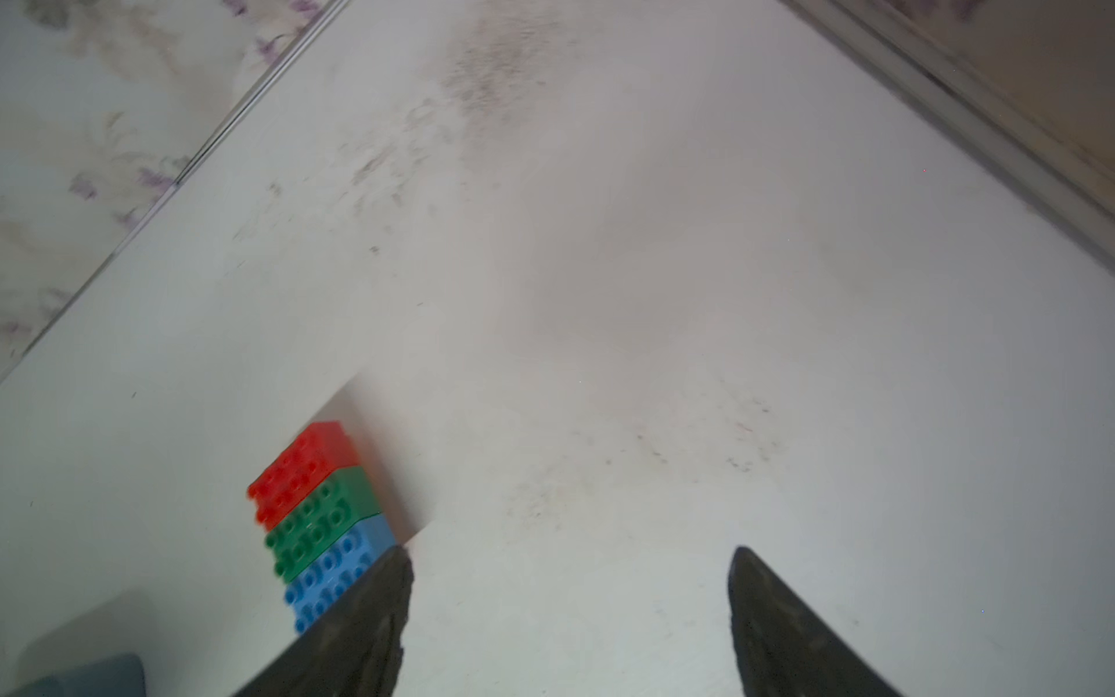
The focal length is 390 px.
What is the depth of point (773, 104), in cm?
22.8
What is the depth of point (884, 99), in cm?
21.1
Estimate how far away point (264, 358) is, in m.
0.317
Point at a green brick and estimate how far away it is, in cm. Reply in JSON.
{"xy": [342, 502], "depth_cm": 22.5}
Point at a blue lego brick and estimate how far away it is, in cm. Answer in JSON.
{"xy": [346, 560], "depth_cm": 21.7}
